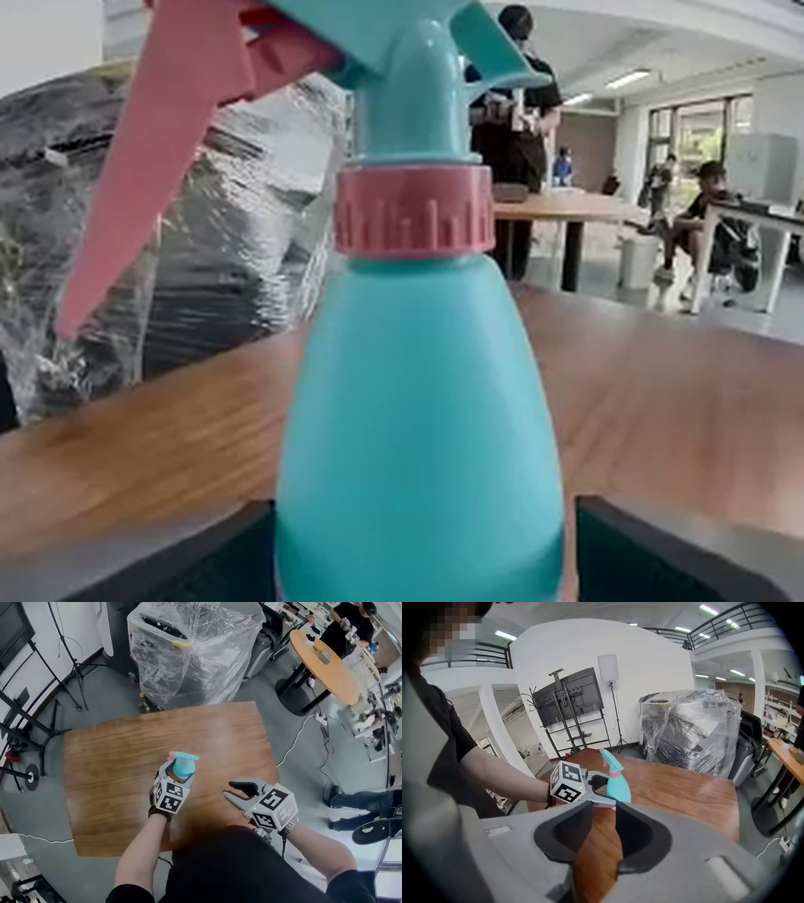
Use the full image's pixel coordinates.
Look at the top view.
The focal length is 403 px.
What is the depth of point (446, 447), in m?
0.06
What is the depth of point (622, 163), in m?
4.71
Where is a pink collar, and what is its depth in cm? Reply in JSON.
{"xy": [414, 209], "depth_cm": 6.6}
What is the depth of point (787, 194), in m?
3.25
